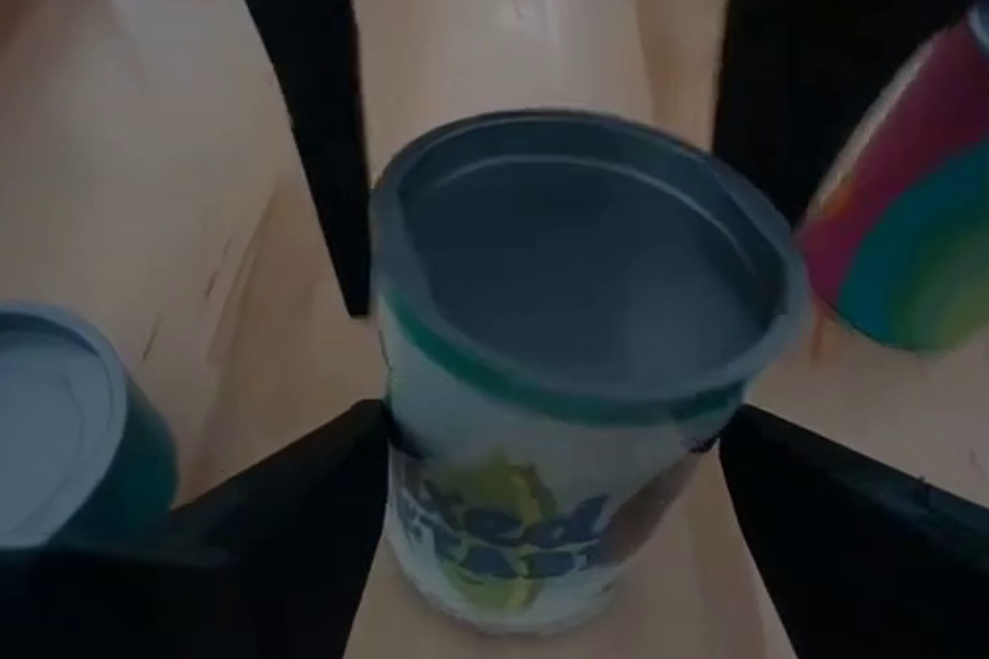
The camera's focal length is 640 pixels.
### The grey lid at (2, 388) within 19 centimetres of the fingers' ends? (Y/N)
Y

